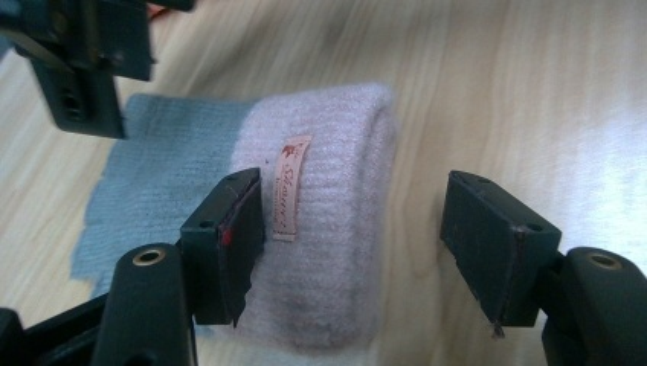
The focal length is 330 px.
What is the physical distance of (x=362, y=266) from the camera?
92 millimetres

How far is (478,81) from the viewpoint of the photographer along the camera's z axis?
0.427 feet

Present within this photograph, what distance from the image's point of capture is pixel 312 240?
9.6 cm

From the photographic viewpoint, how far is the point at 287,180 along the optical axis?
10.3 cm

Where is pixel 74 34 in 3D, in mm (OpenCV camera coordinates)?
(-76, -45, 100)

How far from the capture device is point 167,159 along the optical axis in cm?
16.9

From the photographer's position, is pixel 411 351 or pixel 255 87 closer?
pixel 411 351

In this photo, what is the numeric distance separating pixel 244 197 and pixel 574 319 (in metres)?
0.07

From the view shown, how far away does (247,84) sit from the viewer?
0.601ft

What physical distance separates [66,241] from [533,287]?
9.01 inches

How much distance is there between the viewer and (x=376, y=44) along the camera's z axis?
158 mm

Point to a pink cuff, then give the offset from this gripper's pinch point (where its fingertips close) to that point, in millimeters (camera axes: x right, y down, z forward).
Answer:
(328, 221), offset (-8, 4, -19)

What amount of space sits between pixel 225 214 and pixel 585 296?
7.0 centimetres

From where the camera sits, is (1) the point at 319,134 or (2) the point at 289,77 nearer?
(1) the point at 319,134

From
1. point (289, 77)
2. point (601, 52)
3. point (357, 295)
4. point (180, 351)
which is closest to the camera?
point (180, 351)

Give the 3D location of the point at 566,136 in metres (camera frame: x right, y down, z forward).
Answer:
(0.081, -0.016, 0.109)

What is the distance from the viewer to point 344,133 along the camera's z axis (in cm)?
10.3

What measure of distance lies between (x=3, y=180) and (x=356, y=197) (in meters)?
0.30
